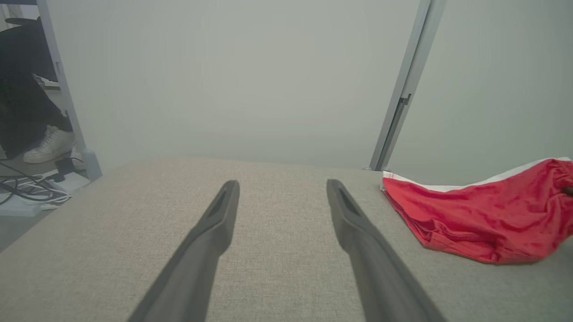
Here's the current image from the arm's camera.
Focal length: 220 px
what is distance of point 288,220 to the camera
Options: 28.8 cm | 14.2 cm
28.8 cm

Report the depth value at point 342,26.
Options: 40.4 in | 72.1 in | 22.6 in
22.6 in

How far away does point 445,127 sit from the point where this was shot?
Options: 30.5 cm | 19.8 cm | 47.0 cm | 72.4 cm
72.4 cm

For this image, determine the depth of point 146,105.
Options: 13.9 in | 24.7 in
24.7 in

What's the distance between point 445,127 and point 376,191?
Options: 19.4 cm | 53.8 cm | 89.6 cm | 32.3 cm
53.8 cm

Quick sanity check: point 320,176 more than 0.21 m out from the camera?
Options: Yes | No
Yes

